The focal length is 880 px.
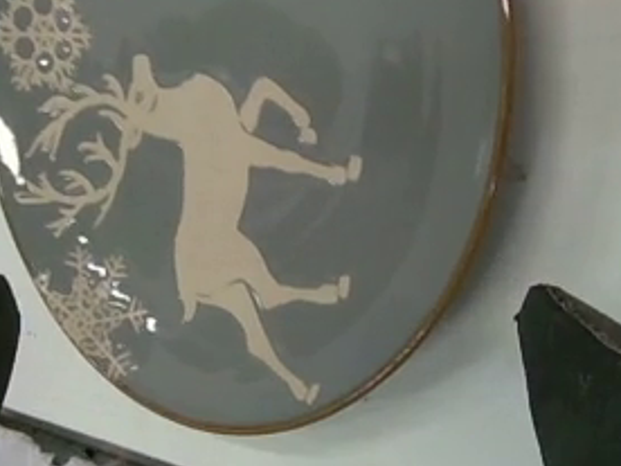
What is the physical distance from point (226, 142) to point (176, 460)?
0.119m

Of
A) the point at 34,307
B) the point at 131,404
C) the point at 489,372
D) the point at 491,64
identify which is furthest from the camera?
the point at 34,307

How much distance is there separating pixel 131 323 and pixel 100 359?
0.072 feet

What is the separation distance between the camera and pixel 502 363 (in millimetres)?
226

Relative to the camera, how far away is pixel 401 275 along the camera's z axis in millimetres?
236

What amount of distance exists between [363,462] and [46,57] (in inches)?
7.17

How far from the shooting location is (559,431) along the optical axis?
13.1 cm

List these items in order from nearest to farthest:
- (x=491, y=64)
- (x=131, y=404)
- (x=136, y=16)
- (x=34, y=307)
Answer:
(x=491, y=64) < (x=136, y=16) < (x=131, y=404) < (x=34, y=307)

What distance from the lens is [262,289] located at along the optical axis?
0.872ft

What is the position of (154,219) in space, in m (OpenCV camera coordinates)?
(-0.052, -0.005, 0.295)

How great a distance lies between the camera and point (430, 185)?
0.229 meters

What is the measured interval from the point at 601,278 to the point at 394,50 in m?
0.079

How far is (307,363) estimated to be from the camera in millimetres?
254

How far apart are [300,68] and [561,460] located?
0.153 m

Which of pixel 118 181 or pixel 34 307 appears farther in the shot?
pixel 34 307

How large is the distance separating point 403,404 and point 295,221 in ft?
0.198

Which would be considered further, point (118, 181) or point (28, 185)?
point (28, 185)

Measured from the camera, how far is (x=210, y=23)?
274 millimetres

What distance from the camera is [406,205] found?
23.6cm

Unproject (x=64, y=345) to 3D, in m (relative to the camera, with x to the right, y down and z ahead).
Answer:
(-0.098, 0.045, 0.351)

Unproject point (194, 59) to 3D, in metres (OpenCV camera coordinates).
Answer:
(-0.037, -0.055, 0.280)

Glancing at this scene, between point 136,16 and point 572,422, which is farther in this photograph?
point 136,16

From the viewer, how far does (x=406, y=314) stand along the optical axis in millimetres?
232
